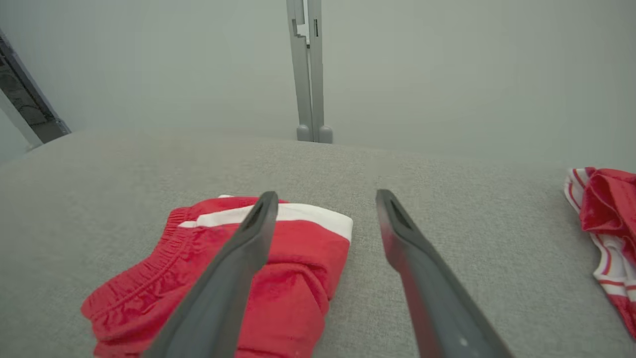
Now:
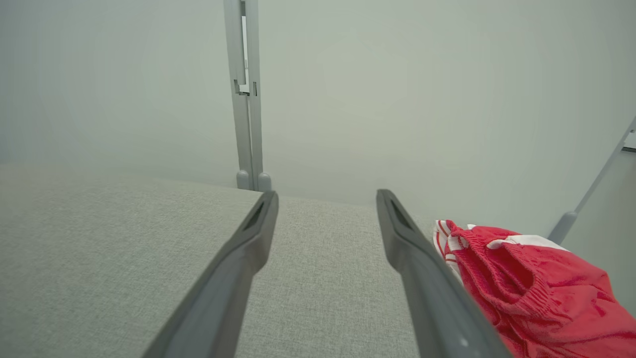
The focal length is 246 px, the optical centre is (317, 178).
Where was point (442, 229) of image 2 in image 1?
[578, 179]
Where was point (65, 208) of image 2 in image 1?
[151, 168]
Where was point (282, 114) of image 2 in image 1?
[347, 56]
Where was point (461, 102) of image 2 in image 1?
[574, 24]
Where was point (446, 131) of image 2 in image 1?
[550, 63]
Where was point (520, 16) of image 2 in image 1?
out of view
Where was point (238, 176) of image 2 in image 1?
[298, 130]
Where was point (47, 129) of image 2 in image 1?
[109, 95]
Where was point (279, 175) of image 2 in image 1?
[341, 127]
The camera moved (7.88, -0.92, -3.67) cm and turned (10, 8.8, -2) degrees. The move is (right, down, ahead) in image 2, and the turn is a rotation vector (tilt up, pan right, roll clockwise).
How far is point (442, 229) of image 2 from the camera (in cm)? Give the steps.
Same point in image 1: (578, 179)
Lens distortion: too large to triangulate
Depth by eye ≈ 33.5 cm
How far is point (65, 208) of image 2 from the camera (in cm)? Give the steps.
Same point in image 1: (151, 168)
Lens distortion: too large to triangulate
Depth by eye ≈ 33.6 cm
